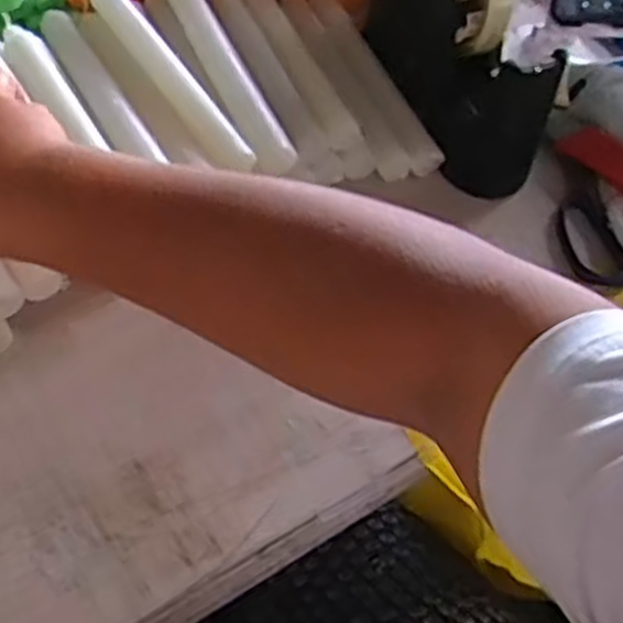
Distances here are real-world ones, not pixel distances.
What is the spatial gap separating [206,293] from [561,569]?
16.6 cm

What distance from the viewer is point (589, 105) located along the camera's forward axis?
605 millimetres

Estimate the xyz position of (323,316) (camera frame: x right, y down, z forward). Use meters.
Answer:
(0.004, 0.001, 0.342)

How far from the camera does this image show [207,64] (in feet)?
1.875

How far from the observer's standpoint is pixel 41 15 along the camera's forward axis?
598mm

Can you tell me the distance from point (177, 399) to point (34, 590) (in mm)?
118

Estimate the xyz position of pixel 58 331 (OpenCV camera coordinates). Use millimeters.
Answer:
(-144, 11, 488)

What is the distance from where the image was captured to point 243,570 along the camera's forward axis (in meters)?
0.436

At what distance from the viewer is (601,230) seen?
1.860 feet

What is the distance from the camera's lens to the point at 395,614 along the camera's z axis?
568mm

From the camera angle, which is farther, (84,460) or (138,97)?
(138,97)

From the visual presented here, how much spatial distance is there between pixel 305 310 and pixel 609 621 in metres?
0.148

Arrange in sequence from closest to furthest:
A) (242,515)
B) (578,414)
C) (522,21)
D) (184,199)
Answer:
(578,414), (184,199), (242,515), (522,21)

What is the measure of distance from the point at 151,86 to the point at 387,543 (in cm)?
34.4

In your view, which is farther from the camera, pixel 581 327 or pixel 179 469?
pixel 179 469

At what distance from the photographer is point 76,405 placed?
18.28 inches

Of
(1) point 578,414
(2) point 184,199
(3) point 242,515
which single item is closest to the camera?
(1) point 578,414

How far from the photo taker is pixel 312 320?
346mm

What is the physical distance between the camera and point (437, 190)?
0.582 metres

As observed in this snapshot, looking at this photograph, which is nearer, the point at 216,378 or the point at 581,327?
the point at 581,327

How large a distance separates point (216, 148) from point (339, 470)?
19.6cm

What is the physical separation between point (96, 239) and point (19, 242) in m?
0.038

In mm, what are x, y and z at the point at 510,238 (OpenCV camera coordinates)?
(128, -48, 571)
